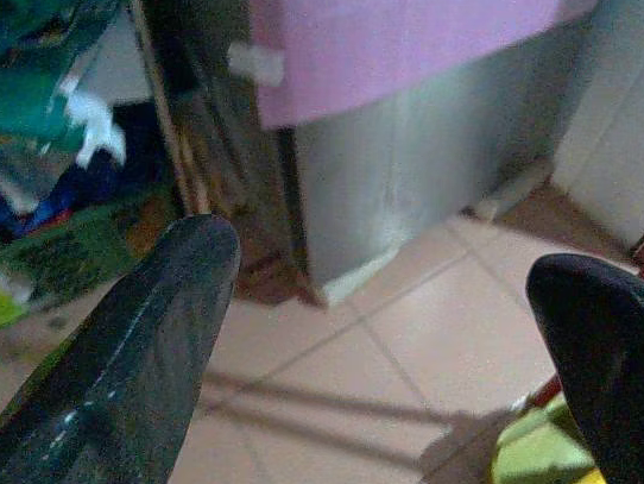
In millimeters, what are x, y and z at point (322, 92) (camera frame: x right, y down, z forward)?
(1, -170, 545)

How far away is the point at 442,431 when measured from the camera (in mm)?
837

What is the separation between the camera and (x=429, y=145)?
0.773 metres

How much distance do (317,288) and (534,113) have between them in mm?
528

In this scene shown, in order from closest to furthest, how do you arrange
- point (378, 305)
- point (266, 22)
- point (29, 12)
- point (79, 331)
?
point (79, 331), point (266, 22), point (29, 12), point (378, 305)

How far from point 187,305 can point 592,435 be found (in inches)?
2.68

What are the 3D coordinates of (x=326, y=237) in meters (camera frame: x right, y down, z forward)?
(0.007, -0.008, 0.792)

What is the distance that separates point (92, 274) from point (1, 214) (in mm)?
208

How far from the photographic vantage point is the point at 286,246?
883mm

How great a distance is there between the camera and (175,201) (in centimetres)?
90.7

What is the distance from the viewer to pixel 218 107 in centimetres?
81.3

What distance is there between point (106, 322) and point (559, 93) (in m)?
1.008

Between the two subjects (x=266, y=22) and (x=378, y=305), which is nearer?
(x=266, y=22)

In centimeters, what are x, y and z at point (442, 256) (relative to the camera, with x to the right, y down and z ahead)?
(26.3, 3.1, 103.8)

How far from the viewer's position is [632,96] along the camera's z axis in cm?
87.9

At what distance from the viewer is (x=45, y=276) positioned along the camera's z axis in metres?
0.877

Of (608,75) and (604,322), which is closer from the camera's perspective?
(604,322)

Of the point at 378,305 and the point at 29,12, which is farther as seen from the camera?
the point at 378,305

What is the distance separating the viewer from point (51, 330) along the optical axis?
0.963 meters

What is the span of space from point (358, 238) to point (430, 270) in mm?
247

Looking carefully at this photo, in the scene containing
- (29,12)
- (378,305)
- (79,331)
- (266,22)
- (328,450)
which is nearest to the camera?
(79,331)

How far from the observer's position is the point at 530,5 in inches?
25.14

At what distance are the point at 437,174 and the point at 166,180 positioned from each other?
476mm
